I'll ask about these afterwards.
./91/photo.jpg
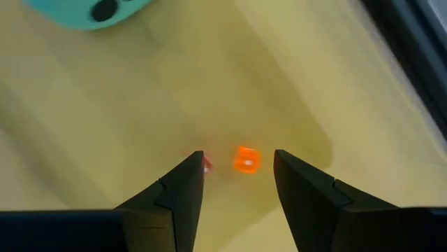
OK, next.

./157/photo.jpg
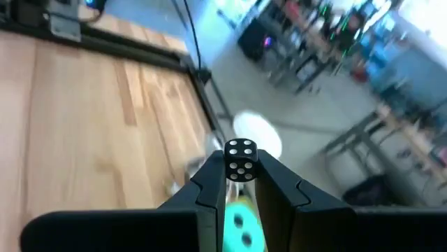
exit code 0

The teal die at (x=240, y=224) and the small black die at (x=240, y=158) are 28.2 centimetres apart.
